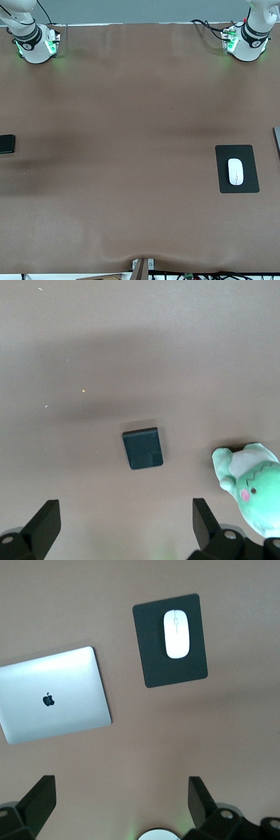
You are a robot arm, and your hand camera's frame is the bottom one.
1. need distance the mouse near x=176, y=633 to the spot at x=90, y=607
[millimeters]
222mm.
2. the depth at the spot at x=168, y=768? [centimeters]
65.2cm.
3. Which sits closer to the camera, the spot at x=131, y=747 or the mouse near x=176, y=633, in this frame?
The mouse near x=176, y=633.
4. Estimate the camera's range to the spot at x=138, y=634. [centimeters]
57.2cm.
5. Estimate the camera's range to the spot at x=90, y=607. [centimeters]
55.9cm.
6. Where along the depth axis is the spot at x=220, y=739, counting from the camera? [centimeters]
63.1cm.
